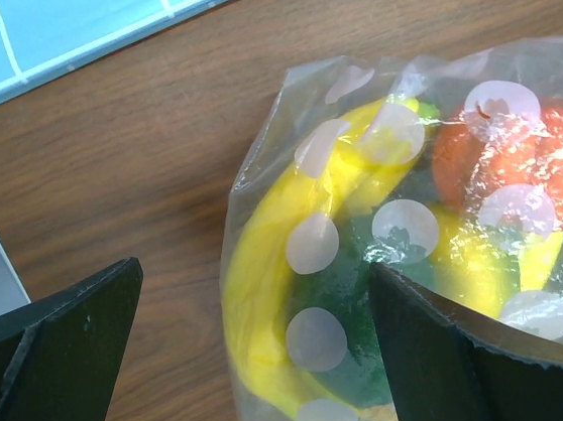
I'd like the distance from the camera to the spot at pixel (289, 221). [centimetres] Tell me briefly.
Looks like 15.6 cm.
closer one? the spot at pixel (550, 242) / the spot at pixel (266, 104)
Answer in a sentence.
The spot at pixel (550, 242) is closer.
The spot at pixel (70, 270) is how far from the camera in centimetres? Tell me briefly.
Roughly 23.1 cm from the viewpoint.
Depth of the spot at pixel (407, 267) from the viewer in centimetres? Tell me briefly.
Maybe 14.9 cm.
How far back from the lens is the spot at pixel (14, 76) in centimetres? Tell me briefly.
Maybe 19.9 cm.
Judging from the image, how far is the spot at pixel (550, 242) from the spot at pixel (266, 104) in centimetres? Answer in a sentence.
It comes to 15.1 cm.
